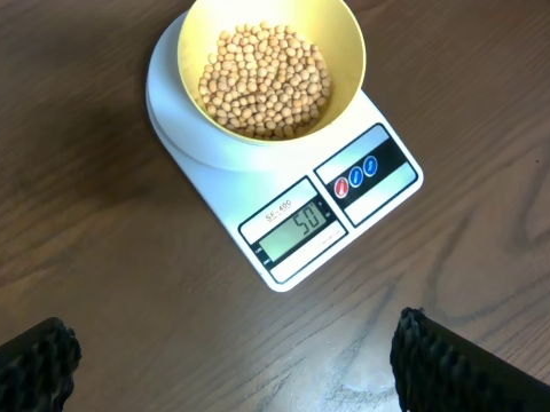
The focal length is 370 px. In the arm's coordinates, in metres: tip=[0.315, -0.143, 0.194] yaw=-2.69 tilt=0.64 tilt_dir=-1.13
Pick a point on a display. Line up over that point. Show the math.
Display: at (299, 227)
Where the gripper would land: (231, 295)
Offset right in the image ≈ 0.050 m
Offset up in the image ≈ 0.052 m
Image right, in the arm's axes = (cos(yaw), sin(yaw)) = (cos(-2.69), sin(-2.69)) = (-0.900, -0.436)
Image up, in the arm's axes = (-sin(yaw), cos(yaw)) = (0.436, -0.900)
Move = offset right × image right + offset up × image up = 0.050 × (-0.900, -0.436) + 0.052 × (0.436, -0.900) = (-0.022, -0.069) m
New position = tip + move = (0.315, -0.143) + (-0.022, -0.069) = (0.293, -0.212) m
Distance to move = √((-0.022)² + (-0.069)²) = 0.072 m
Lined up already (within 0.02 m)? 0.072 ≥ 0.02, so no
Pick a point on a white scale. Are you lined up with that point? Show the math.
White scale: at (297, 196)
Where the gripper would land: (231, 295)
Offset right in the image ≈ 0.048 m
Offset up in the image ≈ 0.076 m
Image right, in the arm's axes = (cos(yaw), sin(yaw)) = (cos(-2.69), sin(-2.69)) = (-0.900, -0.436)
Image up, in the arm's axes = (-sin(yaw), cos(yaw)) = (0.436, -0.900)
Move = offset right × image right + offset up × image up = 0.048 × (-0.900, -0.436) + 0.076 × (0.436, -0.900) = (-0.010, -0.089) m
New position = tip + move = (0.315, -0.143) + (-0.010, -0.089) = (0.305, -0.232) m
Distance to move = √((-0.010)² + (-0.089)²) = 0.090 m
Lined up (within 0.02 m)? 0.090 ≥ 0.02, so no
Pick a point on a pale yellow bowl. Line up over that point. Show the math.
Pale yellow bowl: at (322, 24)
Where the gripper would land: (231, 295)
Offset right in the image ≈ 0.061 m
Offset up in the image ≈ 0.189 m
Image right, in the arm's axes = (cos(yaw), sin(yaw)) = (cos(-2.69), sin(-2.69)) = (-0.900, -0.436)
Image up, in the arm's axes = (-sin(yaw), cos(yaw)) = (0.436, -0.900)
Move = offset right × image right + offset up × image up = 0.061 × (-0.900, -0.436) + 0.189 × (0.436, -0.900) = (0.028, -0.197) m
New position = tip + move = (0.315, -0.143) + (0.028, -0.197) = (0.343, -0.340) m
Distance to move = √(0.028² + (-0.197)²) = 0.199 m
Lined up already (within 0.02 m)? 0.199 ≥ 0.02, so no
